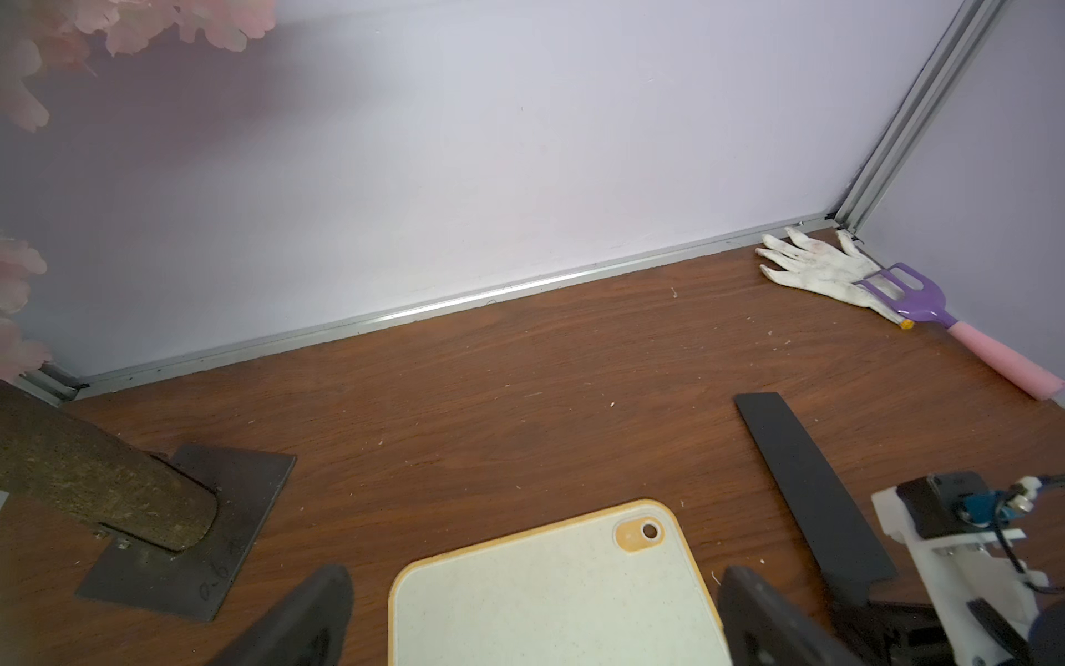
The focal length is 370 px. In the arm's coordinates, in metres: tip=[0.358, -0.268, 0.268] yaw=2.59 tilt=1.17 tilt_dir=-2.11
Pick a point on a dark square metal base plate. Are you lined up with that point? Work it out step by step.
Dark square metal base plate: pixel (142, 576)
Where the gripper would land, going straight down: (548, 647)
Offset right in the image ≈ -0.360 m
Offset up in the image ≈ 0.049 m
Image right, in the arm's axes = (cos(yaw), sin(yaw)) = (cos(2.59), sin(2.59)) = (-0.852, 0.524)
Image up, in the arm's axes = (-sin(yaw), cos(yaw)) = (-0.524, -0.852)
Move = offset right × image right + offset up × image up = -0.360 × (-0.852, 0.524) + 0.049 × (-0.524, -0.852) = (0.281, -0.230) m
New position = tip + move = (0.358, -0.268) + (0.281, -0.230) = (0.639, -0.498) m
Length of the move = √(0.281² + (-0.230)²) = 0.363 m
Lined up (within 0.02 m)? 0.363 ≥ 0.02, so no
